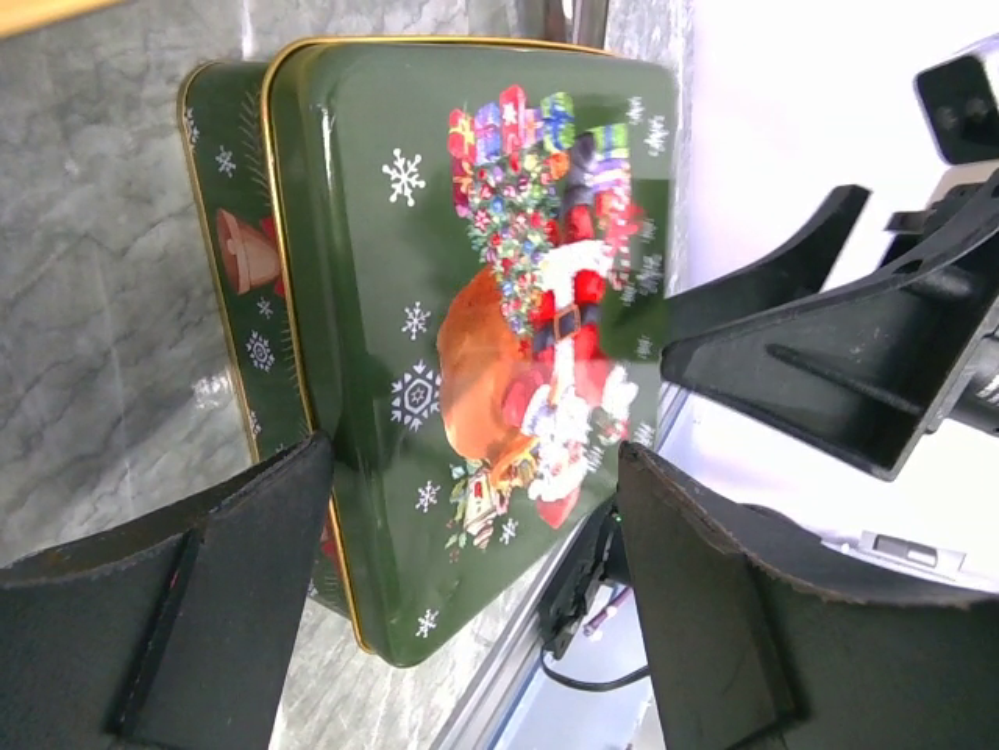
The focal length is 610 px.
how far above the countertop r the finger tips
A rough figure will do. About 8 cm.
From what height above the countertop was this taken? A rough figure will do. About 15 cm.
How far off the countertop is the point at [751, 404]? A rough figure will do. About 12 cm.
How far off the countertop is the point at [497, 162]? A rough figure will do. About 6 cm.
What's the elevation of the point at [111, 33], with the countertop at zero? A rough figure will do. About 0 cm.
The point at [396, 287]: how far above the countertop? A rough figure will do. About 6 cm.
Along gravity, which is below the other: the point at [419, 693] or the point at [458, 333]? The point at [419, 693].
